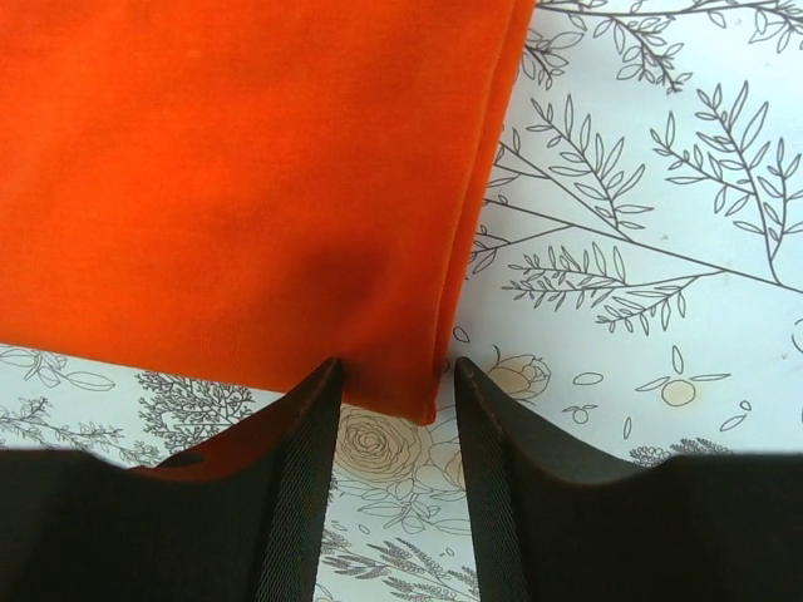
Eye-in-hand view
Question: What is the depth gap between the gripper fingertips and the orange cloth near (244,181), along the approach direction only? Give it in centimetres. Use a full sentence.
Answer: To be level with the orange cloth near (244,181), the gripper must still advance 2.2 centimetres.

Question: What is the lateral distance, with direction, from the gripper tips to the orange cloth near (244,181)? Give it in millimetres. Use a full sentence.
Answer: I need to move sideways to line up with the orange cloth near (244,181), and the move is 38 millimetres left.

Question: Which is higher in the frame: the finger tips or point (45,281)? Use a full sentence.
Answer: In the frame, point (45,281) appears higher than the finger tips.

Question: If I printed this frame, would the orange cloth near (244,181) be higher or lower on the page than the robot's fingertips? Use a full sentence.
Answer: The orange cloth near (244,181) is higher in the frame.

